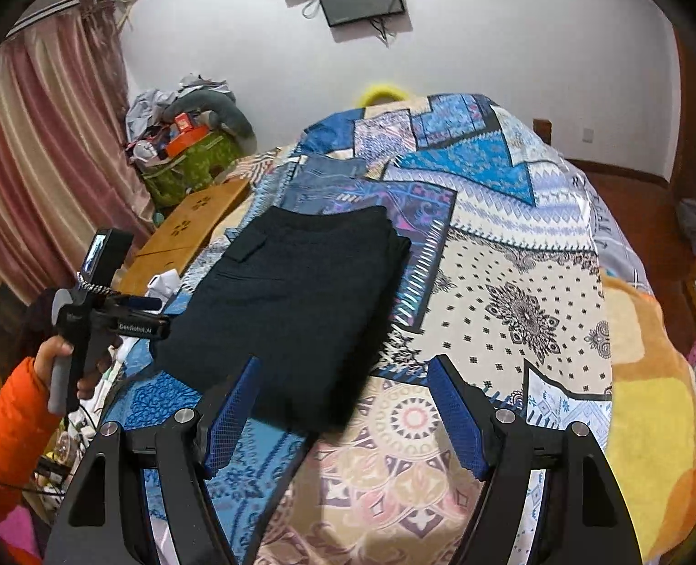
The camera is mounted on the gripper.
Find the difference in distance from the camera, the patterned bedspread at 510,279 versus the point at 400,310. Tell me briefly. I'd say 2.0 in.
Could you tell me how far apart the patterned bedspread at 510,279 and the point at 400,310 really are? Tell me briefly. It comes to 6.2 in.
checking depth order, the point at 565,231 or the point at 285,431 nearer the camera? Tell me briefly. The point at 285,431 is closest.
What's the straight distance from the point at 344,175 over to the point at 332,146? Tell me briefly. Around 6.6 in.
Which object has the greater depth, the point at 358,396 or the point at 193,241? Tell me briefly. The point at 193,241, it's more distant.
